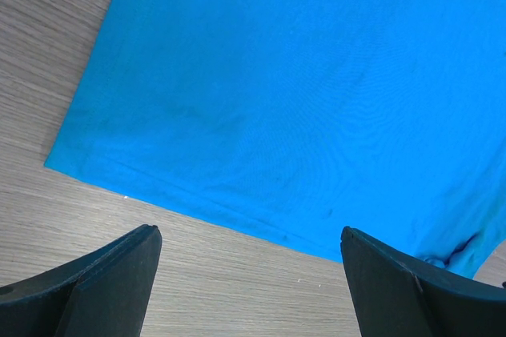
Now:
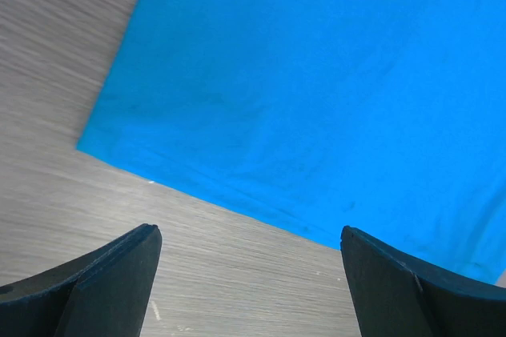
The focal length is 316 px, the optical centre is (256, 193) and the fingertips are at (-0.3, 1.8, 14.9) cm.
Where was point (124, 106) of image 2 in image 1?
[95, 122]
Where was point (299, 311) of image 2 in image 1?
[281, 319]
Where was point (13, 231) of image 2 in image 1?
out of view
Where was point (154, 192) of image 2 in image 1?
[128, 207]
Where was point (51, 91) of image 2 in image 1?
[16, 108]
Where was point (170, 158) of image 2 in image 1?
[145, 172]
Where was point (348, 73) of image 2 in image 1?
[321, 83]
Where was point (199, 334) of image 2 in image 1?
out of view
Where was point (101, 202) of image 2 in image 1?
[73, 219]
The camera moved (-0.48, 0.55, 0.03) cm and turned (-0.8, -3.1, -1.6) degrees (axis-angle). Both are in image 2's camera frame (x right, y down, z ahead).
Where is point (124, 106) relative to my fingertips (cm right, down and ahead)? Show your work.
Match in image 1: (95, 122)
Lens distortion: small
With the camera's turn undone = (95, 122) rotated by (0.8, 3.1, 1.6) degrees = (118, 115)
Shift in y = 115 - 106 = 9 px, too small to triangulate
Depth by eye ~ 20.6 cm
Right of the camera = (x - centre x) * depth / focal length = (124 - 256) * 20.6 / 316 = -8.6 cm
Down from the camera = (y - centre y) * depth / focal length = (106 - 193) * 20.6 / 316 = -5.7 cm
Offset = (right, down, depth) - fingertips = (-8.6, -5.7, 20.6) - (-0.3, 1.8, 14.9) = (-8.3, -7.5, 5.7) cm
Between the fingers? no
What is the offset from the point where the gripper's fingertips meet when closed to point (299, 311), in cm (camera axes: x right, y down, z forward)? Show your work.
Match in image 1: (281, 319)
Lens distortion: small
With the camera's turn undone = (281, 319) rotated by (0.8, 3.1, 1.6) degrees = (295, 315)
Shift in x = 295 - 299 = -4 px, too small to triangulate
Depth by eye ~ 35.8 cm
Right of the camera ~ 4.9 cm
Down from the camera ~ 13.6 cm
Offset = (right, down, depth) - fingertips = (4.9, 13.6, 35.8) - (-0.3, 1.8, 14.9) = (5.2, 11.8, 20.9) cm
Between the fingers? no
